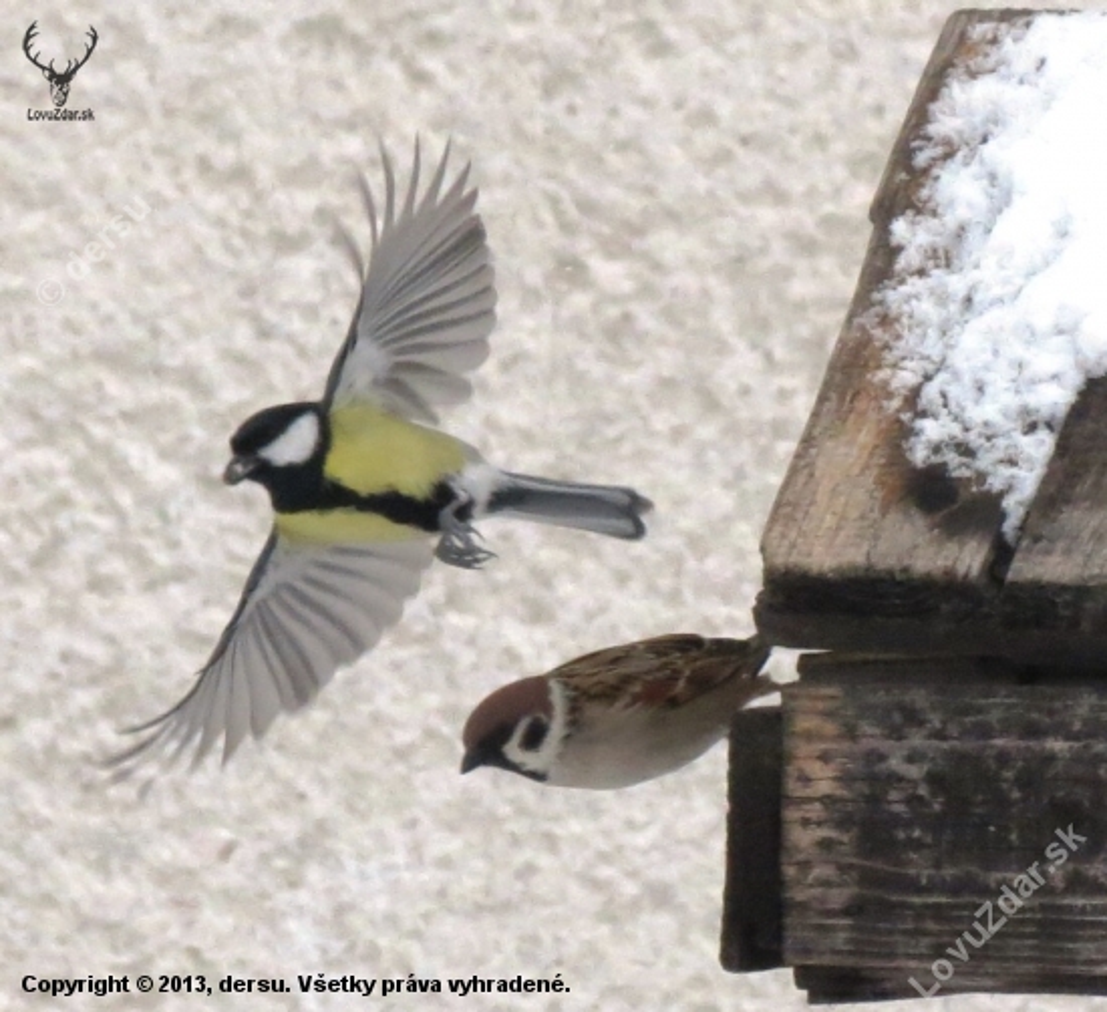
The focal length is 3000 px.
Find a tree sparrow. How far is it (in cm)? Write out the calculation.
Position in the image: (618, 711)
Edge pixels: (465, 751), (767, 679)
Apparent size = sqrt((767 - 465)^2 + (751 - 679)^2) = 310 px
Actual size ≈ 9.7 cm
Depth = focal length * actual size / apparent size = 3000 * 9.7 / 310 = 93.9 cm
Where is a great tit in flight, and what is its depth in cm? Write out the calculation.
Position in the image: (373, 475)
Edge pixels: (228, 753), (476, 192)
Apparent size = sqrt((476 - 228)^2 + (753 - 192)^2) = 613 px
Actual size ≈ 21.5 cm
Depth = focal length * actual size / apparent size = 3000 * 21.5 / 613 = 105.2 cm
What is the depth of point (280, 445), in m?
1.05
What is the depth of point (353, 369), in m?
1.06
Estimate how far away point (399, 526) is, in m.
1.05
